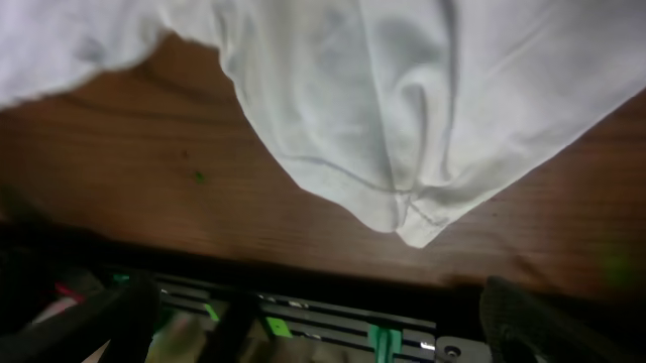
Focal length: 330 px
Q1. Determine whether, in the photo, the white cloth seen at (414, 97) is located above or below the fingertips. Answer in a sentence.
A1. In the photo, the white cloth seen at (414, 97) is above the fingertips.

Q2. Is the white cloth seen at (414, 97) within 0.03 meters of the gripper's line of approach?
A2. No

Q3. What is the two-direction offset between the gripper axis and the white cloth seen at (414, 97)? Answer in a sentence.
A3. Aligning the claw with the white cloth seen at (414, 97) in the gripper frame takes 0.037 meters to the right and 0.047 meters up.

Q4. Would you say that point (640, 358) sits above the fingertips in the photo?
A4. No.

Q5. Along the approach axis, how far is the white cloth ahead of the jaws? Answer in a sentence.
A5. The fingertips would draw level with the white cloth after a forward move of 0.059 meters.

